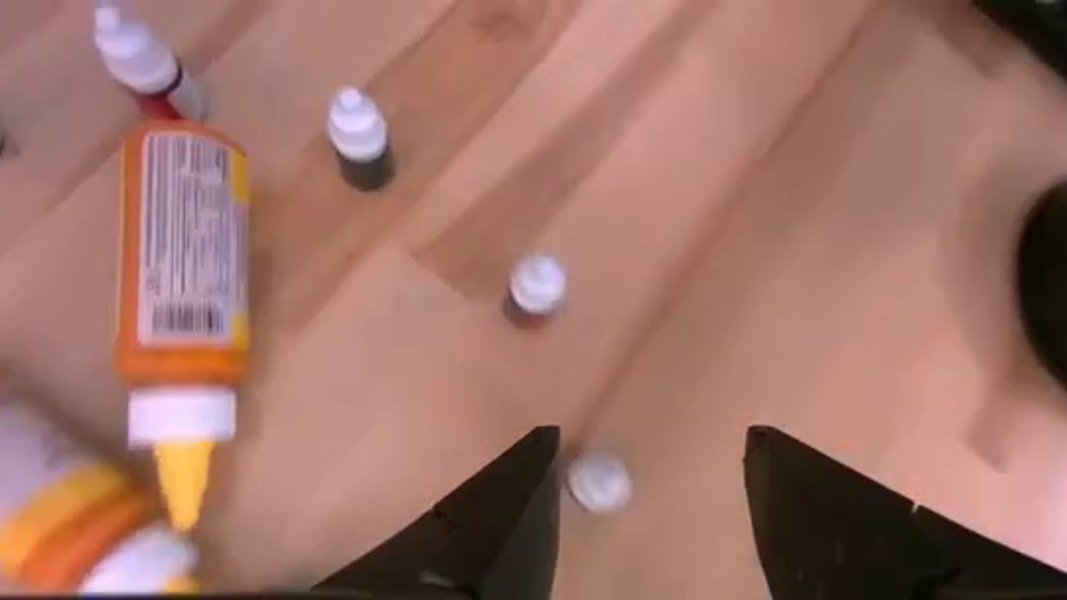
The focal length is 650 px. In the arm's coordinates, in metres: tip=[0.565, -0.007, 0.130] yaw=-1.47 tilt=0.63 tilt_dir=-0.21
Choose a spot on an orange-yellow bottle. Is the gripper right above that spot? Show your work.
Orange-yellow bottle: at (182, 348)
Where the gripper would land: (557, 488)
Offset right in the image ≈ -0.114 m
Offset up in the image ≈ 0.037 m
Image right, in the arm's axes = (cos(yaw), sin(yaw)) = (cos(-1.47), sin(-1.47)) = (0.101, -0.995)
Image up, in the arm's axes = (-sin(yaw), cos(yaw)) = (0.995, 0.101)
Move = offset right × image right + offset up × image up = -0.114 × (0.101, -0.995) + 0.037 × (0.995, 0.101) = (0.025, 0.117) m
Target = tip + move = (0.565, -0.007) + (0.025, 0.117) = (0.590, 0.110) m
Distance to move = √(0.025² + 0.117²) = 0.120 m
Lined up (within 0.02 m)? 0.120 ≥ 0.02, so no
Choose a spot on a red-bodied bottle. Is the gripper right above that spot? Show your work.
Red-bodied bottle: at (142, 66)
Where the gripper would land: (557, 488)
Offset right in the image ≈ -0.135 m
Offset up in the image ≈ 0.121 m
Image right, in the arm's axes = (cos(yaw), sin(yaw)) = (cos(-1.47), sin(-1.47)) = (0.101, -0.995)
Image up, in the arm's axes = (-sin(yaw), cos(yaw)) = (0.995, 0.101)
Move = offset right × image right + offset up × image up = -0.135 × (0.101, -0.995) + 0.121 × (0.995, 0.101) = (0.107, 0.147) m
Target = tip + move = (0.565, -0.007) + (0.107, 0.147) = (0.672, 0.140) m
Distance to move = √(0.107² + 0.147²) = 0.182 m
Lined up (within 0.02 m)? 0.182 ≥ 0.02, so no
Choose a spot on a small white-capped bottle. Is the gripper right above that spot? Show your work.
Small white-capped bottle: at (357, 121)
Where the gripper would land: (557, 488)
Offset right in the image ≈ -0.072 m
Offset up in the image ≈ 0.109 m
Image right, in the arm's axes = (cos(yaw), sin(yaw)) = (cos(-1.47), sin(-1.47)) = (0.101, -0.995)
Image up, in the arm's axes = (-sin(yaw), cos(yaw)) = (0.995, 0.101)
Move = offset right × image right + offset up × image up = -0.072 × (0.101, -0.995) + 0.109 × (0.995, 0.101) = (0.101, 0.083) m
Target = tip + move = (0.565, -0.007) + (0.101, 0.083) = (0.666, 0.076) m
Distance to move = √(0.101² + 0.083²) = 0.131 m
Lined up (within 0.02 m)? 0.131 ≥ 0.02, so no
